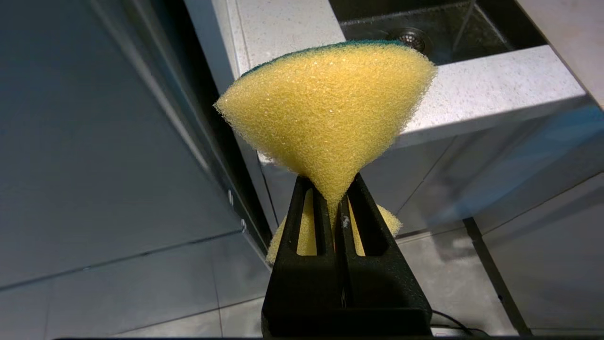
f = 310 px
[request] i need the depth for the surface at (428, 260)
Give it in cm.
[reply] 108.9
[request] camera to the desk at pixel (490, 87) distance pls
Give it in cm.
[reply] 42.5
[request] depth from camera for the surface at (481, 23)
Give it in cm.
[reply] 79.2
